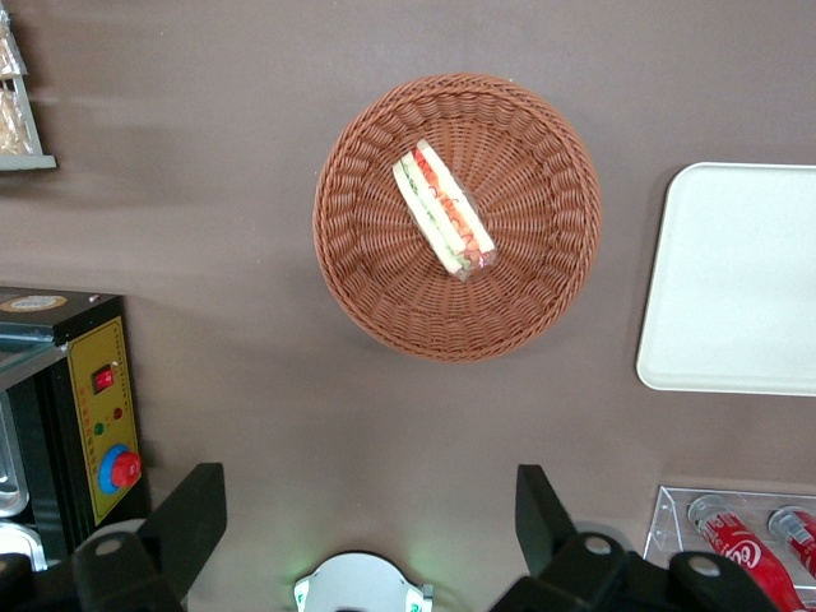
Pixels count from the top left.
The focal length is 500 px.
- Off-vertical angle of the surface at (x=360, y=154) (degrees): 29
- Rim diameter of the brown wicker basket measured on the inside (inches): 10.8
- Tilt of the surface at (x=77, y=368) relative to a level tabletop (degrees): 89
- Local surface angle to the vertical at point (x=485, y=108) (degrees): 26
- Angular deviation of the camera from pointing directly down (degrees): 17
